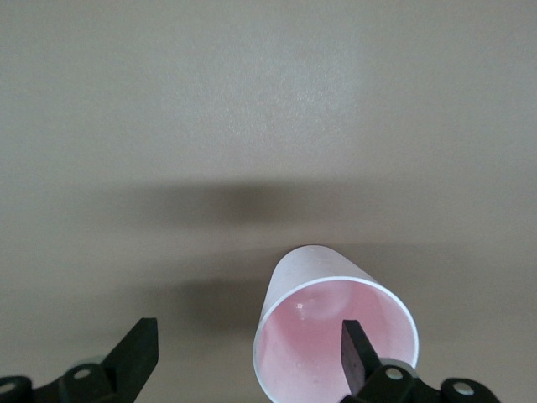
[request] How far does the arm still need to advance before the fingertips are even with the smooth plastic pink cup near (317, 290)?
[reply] Estimated 2.5 in.
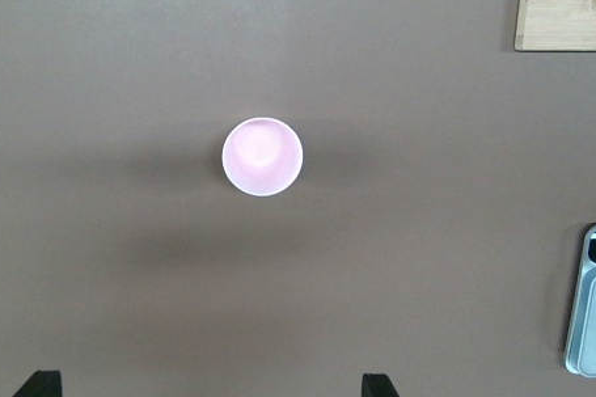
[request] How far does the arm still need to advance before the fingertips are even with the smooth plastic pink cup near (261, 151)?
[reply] Estimated 15.9 in.
